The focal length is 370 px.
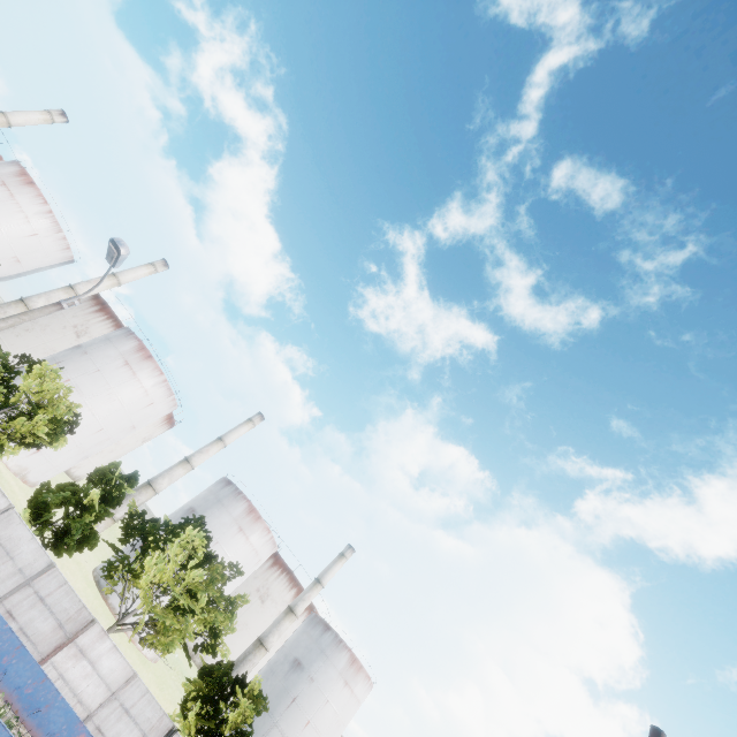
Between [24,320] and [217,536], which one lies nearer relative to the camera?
[24,320]

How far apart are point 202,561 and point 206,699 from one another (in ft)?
20.4

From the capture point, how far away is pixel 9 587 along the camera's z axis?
15.1 metres

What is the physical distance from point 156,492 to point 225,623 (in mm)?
29095

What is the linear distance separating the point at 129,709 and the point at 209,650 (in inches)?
182

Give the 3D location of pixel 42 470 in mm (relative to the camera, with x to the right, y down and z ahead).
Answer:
(-36379, 11356, 41062)

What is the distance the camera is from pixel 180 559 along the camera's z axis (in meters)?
21.0

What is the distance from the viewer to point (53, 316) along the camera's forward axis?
75.1 metres

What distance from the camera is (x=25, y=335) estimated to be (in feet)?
234

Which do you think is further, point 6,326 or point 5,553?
point 5,553

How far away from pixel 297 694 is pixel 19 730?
4555cm

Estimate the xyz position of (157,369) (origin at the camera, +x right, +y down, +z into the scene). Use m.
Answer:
(-26.92, 0.07, 46.94)

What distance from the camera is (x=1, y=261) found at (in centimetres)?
4478

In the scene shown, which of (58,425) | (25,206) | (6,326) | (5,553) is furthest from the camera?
(25,206)

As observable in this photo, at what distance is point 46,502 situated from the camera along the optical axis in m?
19.3

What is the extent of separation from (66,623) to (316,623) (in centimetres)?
4644

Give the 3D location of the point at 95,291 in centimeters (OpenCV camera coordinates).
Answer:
(-3386, -948, 4562)

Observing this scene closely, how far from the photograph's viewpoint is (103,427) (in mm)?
43969

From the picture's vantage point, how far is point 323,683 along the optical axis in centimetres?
4775

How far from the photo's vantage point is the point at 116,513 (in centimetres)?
4203

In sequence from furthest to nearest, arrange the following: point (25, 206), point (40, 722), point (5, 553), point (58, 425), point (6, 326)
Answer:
point (25, 206) > point (58, 425) > point (5, 553) > point (40, 722) > point (6, 326)

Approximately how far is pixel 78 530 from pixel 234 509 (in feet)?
94.1

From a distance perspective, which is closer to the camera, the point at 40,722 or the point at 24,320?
the point at 24,320
